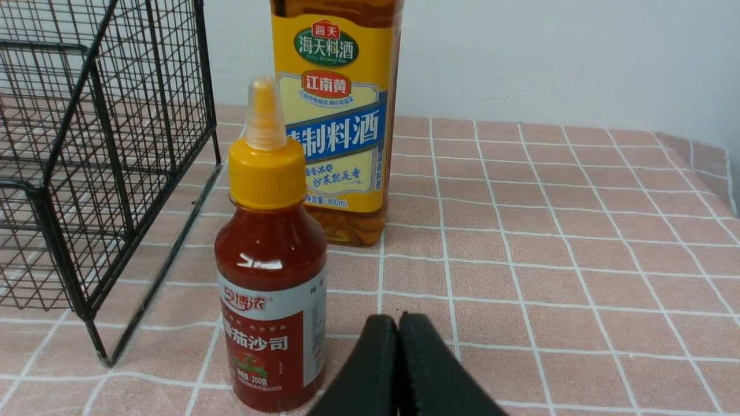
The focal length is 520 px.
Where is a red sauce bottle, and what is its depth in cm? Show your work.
Pixel: (271, 277)
Endpoints: (214, 244), (326, 244)
Span in the image = 326 - 214 = 112 px
Actual span: about 5.4 cm
Depth = focal length * actual span / span in the image = 520 * 5.4 / 112 = 25.1 cm
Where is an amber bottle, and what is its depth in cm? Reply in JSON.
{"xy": [337, 115], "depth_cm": 35.5}
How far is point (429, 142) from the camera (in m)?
0.586
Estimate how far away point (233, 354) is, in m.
0.284
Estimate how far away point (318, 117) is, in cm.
35.7
